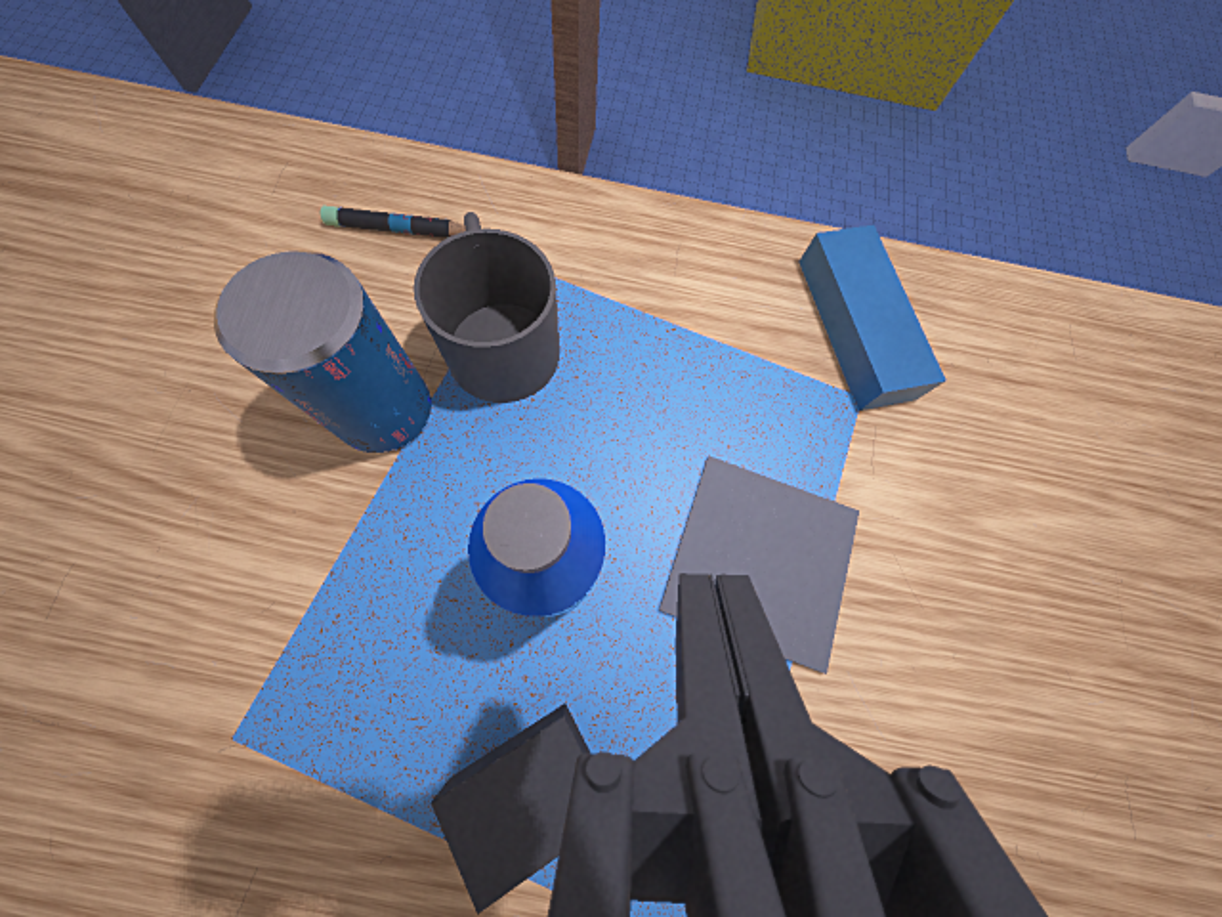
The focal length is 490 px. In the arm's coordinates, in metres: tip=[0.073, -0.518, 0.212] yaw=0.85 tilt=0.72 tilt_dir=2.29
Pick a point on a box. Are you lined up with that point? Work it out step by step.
Box: pixel (510, 807)
Spot straight below the gripper: (625, 613)
Offset right in the image ~ -0.058 m
Offset up in the image ~ -0.091 m
Image right, in the arm's axes = (cos(yaw), sin(yaw)) = (cos(0.85), sin(0.85)) = (0.660, 0.751)
Image up, in the arm's axes = (-sin(yaw), cos(yaw)) = (-0.751, 0.660)
Move = offset right * image right + offset up * image up = -0.058 * (0.660, 0.751) + (-0.091) * (-0.751, 0.660) = (0.030, -0.104) m
New position = tip + move = (0.073, -0.518) + (0.030, -0.104) = (0.103, -0.622) m
Distance to move = sqrt(0.030**2 + (-0.104)**2) = 0.108 m
Lined up (within 0.02 m)? 0.108 >= 0.02, so no
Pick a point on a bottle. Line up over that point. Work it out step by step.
Bottle: pixel (533, 543)
Spot straight below the gripper: (625, 613)
Offset right in the image ~ -0.046 m
Offset up in the image ~ 0.022 m
Image right, in the arm's axes = (cos(yaw), sin(yaw)) = (cos(0.85), sin(0.85)) = (0.660, 0.751)
Image up, in the arm's axes = (-sin(yaw), cos(yaw)) = (-0.751, 0.660)
Move = offset right * image right + offset up * image up = -0.046 * (0.660, 0.751) + 0.022 * (-0.751, 0.660) = (-0.047, -0.020) m
New position = tip + move = (0.073, -0.518) + (-0.047, -0.020) = (0.026, -0.538) m
Distance to move = sqrt((-0.047)**2 + (-0.020)**2) = 0.051 m
Lined up already (within 0.02 m)? 0.051 >= 0.02, so no
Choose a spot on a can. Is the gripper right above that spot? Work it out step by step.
Can: pixel (323, 348)
Spot straight below the gripper: (625, 613)
Offset right in the image ~ -0.150 m
Offset up in the image ~ 0.110 m
Image right, in the arm's axes = (cos(yaw), sin(yaw)) = (cos(0.85), sin(0.85)) = (0.660, 0.751)
Image up, in the arm's axes = (-sin(yaw), cos(yaw)) = (-0.751, 0.660)
Move = offset right * image right + offset up * image up = -0.150 * (0.660, 0.751) + 0.110 * (-0.751, 0.660) = (-0.182, -0.040) m
New position = tip + move = (0.073, -0.518) + (-0.182, -0.040) = (-0.109, -0.558) m
Distance to move = sqrt((-0.182)**2 + (-0.040)**2) = 0.186 m
Lined up (within 0.02 m)? 0.186 >= 0.02, so no
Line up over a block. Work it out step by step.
Block: pixel (869, 318)
Spot straight below the gripper: (625, 613)
Offset right in the image ~ 0.171 m
Offset up in the image ~ 0.209 m
Image right, in the arm's axes = (cos(yaw), sin(yaw)) = (cos(0.85), sin(0.85)) = (0.660, 0.751)
Image up, in the arm's axes = (-sin(yaw), cos(yaw)) = (-0.751, 0.660)
Move = offset right * image right + offset up * image up = 0.171 * (0.660, 0.751) + 0.209 * (-0.751, 0.660) = (-0.044, 0.266) m
New position = tip + move = (0.073, -0.518) + (-0.044, 0.266) = (0.029, -0.252) m
Distance to move = sqrt((-0.044)**2 + 0.266**2) = 0.270 m
Lined up already (within 0.02 m)? 0.270 >= 0.02, so no
